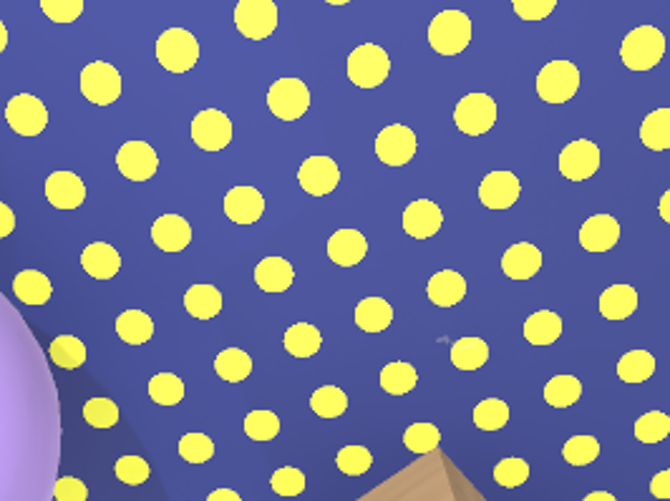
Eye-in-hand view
Prompt: Is the point at (419, 343) less than 0.08 m from the camera? Return a boolean.
Response: False

Prompt: Estimate the real-world distance between the point at (510, 44) and the point at (419, 343). Use meters. Roughly is fine. Leave out the unit.
Response: 0.05

Prompt: Need depth of the point at (59, 149) from the camera. Use meters. Roughly is fine. Leave out the unit.
Response: 0.12

Prompt: How much distance separates the camera from the point at (283, 202)? Use meters. Roughly is fine. Leave out the unit.
Response: 0.13

Prompt: From where this photo was taken, how far away is the point at (510, 44)? Use meters. Roughly is fine. Leave out the unit.
Response: 0.12

Prompt: Depth estimate for the point at (535, 250), please. Use meters. Roughly is fine. Leave out the unit.
Response: 0.13

Prompt: Give the depth of the point at (484, 245) relative to the camera. Use meters. Roughly is fine. Leave out the unit.
Response: 0.13

Prompt: The point at (535, 250) and the point at (59, 149): distance? Use meters. Roughly is fine. Leave out the unit.
Response: 0.08

